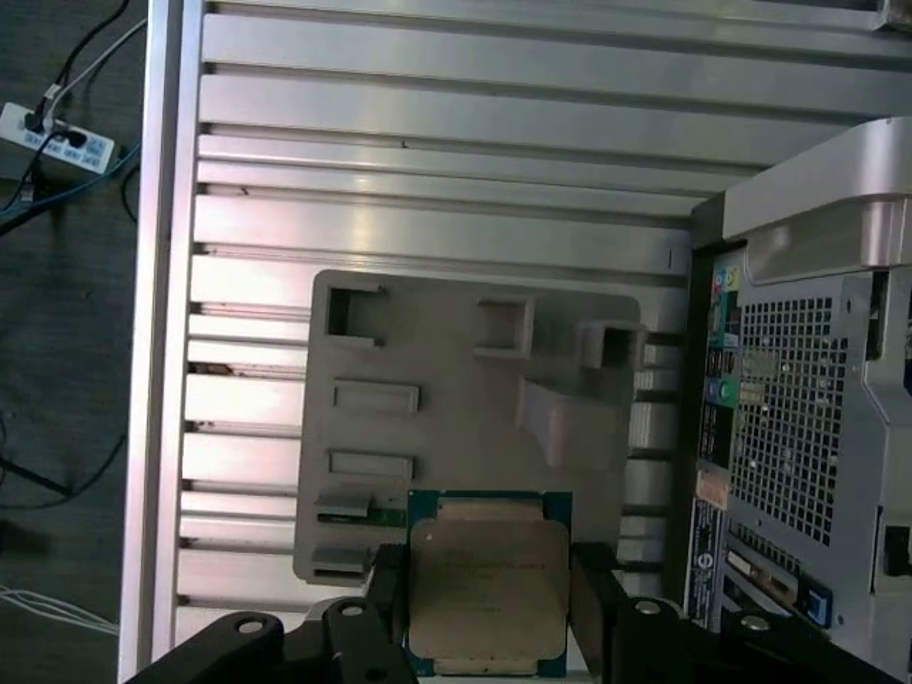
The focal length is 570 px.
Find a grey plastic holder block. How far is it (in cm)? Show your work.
Pixel: (451, 385)
Edge pixels: (304, 425), (627, 450)
Span in pixels = √((627 - 304)² + (450 - 425)²) = 324 px
True span ≈ 21.6 cm
Depth = focal length × true span / span in pixels = 570 × 21.6 / 324 = 38.0 cm
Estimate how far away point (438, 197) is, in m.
0.376
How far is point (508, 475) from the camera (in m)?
0.378
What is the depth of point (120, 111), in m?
1.162
